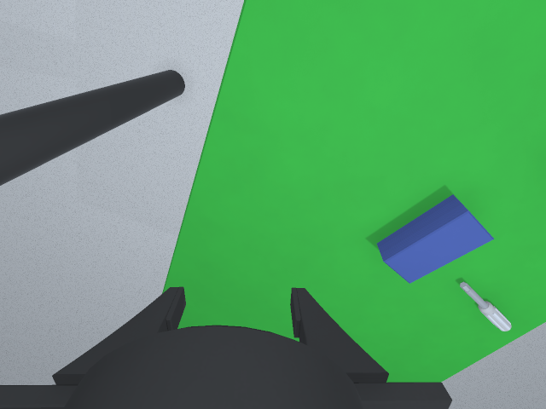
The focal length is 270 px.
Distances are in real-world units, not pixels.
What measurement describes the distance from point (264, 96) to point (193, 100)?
0.86m

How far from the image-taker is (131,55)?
36.87 inches

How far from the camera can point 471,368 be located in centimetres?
178.7

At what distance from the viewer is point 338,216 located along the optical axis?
30.7cm

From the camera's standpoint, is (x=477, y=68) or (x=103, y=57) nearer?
(x=477, y=68)

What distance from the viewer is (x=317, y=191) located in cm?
29.2

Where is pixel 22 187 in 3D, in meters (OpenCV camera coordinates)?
(-1.214, -0.081, 1.291)

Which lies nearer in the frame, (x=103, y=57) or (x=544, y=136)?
(x=544, y=136)

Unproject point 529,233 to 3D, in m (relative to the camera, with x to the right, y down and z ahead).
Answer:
(0.287, 0.033, 0.298)

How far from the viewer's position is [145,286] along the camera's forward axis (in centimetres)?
161.7

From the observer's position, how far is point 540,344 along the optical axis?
1.59 metres

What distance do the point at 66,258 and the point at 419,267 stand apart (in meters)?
1.86

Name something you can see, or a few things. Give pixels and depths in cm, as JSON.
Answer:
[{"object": "block", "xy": [432, 240], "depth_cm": 27.3}, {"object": "screwdriver", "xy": [488, 309], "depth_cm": 34.7}]

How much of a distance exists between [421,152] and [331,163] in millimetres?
86

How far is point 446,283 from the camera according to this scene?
34.9 cm

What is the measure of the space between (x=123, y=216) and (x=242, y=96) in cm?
131.8

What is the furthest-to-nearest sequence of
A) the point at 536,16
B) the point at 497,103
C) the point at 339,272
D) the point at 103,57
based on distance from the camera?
the point at 103,57, the point at 339,272, the point at 497,103, the point at 536,16

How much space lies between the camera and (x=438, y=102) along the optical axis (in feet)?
0.77
